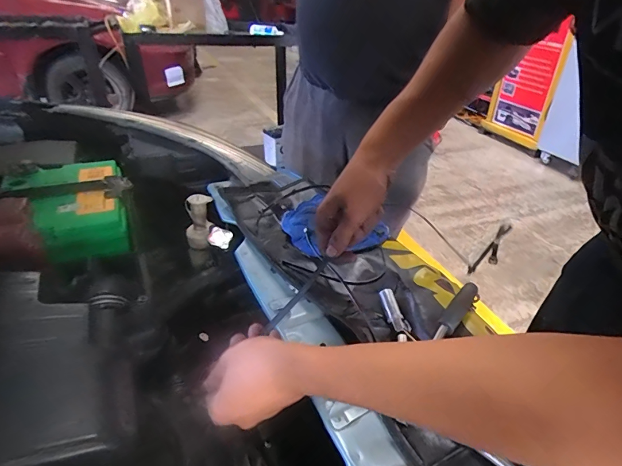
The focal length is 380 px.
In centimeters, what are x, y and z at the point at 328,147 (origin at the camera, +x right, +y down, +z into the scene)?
(6.2, -28.7, 128.4)

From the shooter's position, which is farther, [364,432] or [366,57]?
[366,57]

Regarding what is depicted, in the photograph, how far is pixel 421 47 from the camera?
1000 millimetres

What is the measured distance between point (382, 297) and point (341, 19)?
742 mm

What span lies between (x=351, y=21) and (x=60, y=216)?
770 millimetres

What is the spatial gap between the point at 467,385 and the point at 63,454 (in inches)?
11.59

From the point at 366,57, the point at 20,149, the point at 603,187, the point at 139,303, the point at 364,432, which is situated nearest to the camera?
the point at 603,187

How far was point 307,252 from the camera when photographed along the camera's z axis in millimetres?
640

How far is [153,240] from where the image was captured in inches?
35.44

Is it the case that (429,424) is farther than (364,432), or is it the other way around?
(364,432)

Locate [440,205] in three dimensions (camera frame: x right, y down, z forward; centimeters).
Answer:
(83.4, -17.9, 240.6)

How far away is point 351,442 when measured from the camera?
37.4cm

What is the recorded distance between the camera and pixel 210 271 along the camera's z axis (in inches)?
27.28

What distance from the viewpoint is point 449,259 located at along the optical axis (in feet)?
6.03

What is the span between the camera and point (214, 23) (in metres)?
1.94

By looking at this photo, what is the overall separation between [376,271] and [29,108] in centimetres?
82.0

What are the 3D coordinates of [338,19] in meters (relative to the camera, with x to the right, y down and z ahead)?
(0.070, -0.527, 0.946)

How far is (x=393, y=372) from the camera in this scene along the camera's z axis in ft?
0.92

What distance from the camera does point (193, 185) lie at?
91.2cm

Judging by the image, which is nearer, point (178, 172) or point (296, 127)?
point (178, 172)

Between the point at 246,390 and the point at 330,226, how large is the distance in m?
0.19

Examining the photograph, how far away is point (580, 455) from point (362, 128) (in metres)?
1.02

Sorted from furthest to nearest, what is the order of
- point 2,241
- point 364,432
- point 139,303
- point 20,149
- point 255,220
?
1. point 20,149
2. point 255,220
3. point 2,241
4. point 139,303
5. point 364,432
